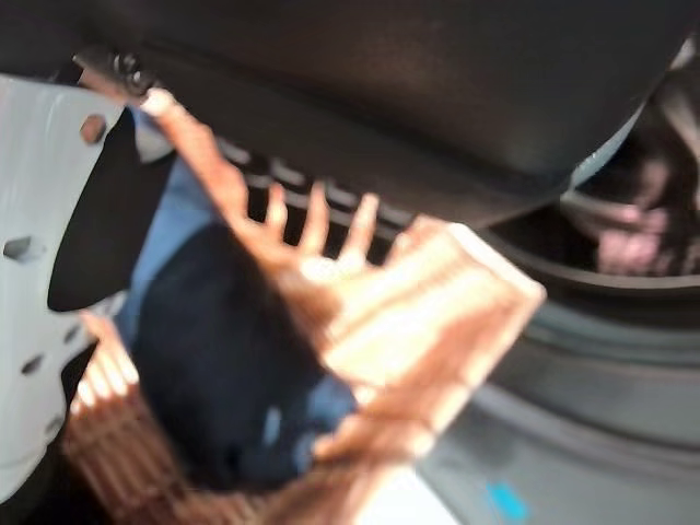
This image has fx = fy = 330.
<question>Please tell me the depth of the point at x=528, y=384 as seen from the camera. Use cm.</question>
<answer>20.4 centimeters</answer>
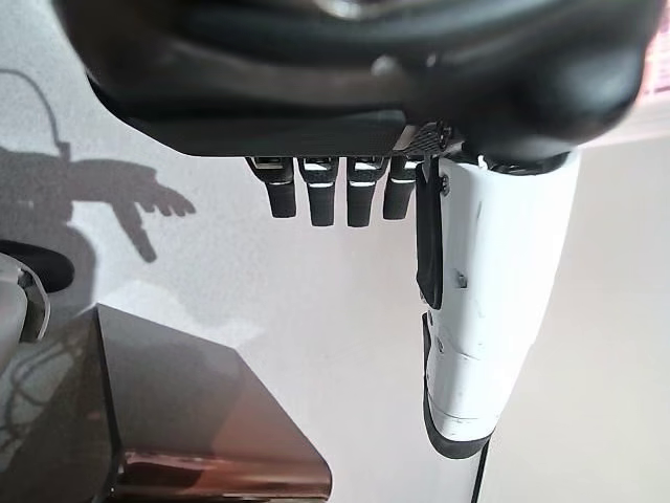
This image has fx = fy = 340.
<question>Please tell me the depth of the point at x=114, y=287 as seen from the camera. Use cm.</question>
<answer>56.9 centimeters</answer>
